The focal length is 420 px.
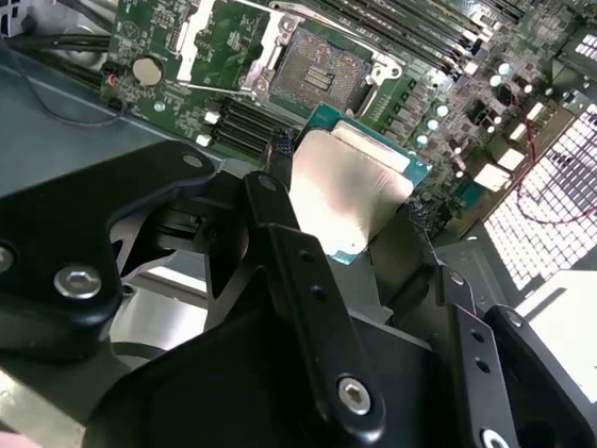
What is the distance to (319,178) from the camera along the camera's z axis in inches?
5.63

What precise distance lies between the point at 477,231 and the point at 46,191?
0.317 meters

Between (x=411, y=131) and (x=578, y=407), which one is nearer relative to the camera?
(x=578, y=407)

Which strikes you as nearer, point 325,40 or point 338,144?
point 338,144

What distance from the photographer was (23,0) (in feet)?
0.954

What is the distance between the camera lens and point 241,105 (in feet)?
1.045

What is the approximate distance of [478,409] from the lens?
72 millimetres

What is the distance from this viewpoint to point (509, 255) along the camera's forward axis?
11.46 inches

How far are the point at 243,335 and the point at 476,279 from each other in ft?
0.846

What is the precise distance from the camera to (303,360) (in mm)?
65

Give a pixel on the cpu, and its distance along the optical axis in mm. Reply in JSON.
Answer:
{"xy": [351, 193], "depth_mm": 146}

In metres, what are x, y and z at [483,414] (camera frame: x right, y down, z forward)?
(0.032, 0.032, 0.071)

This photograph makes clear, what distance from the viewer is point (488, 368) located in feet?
0.274

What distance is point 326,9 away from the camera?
27.6 centimetres

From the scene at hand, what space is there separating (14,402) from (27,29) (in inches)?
13.20

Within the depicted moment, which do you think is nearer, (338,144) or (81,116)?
(338,144)

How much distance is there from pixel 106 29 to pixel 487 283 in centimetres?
32.3

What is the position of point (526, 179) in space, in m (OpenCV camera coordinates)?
(0.166, -0.033, 0.302)
